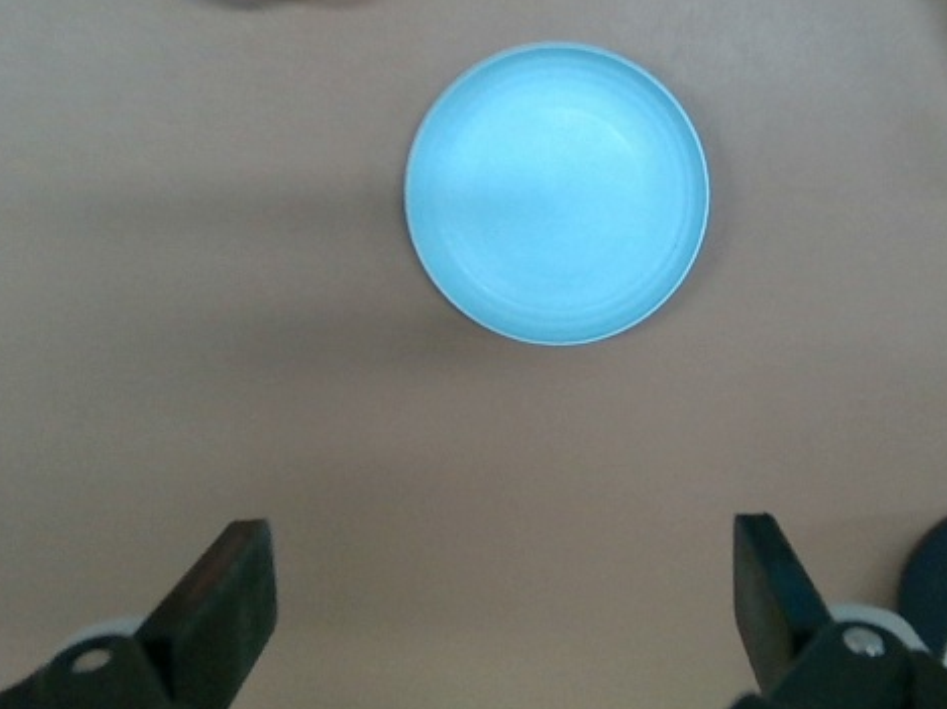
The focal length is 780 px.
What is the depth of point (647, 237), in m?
0.535
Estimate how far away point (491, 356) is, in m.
0.556
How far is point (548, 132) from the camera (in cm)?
52.7
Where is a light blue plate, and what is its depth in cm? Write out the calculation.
Location: (556, 176)
Edges: (406, 194), (707, 194)
Apparent size = 707 - 406 = 301 px
Actual size ≈ 20.0 cm
Depth = focal length · actual size / apparent size = 780 · 20.0 / 301 = 51.8 cm
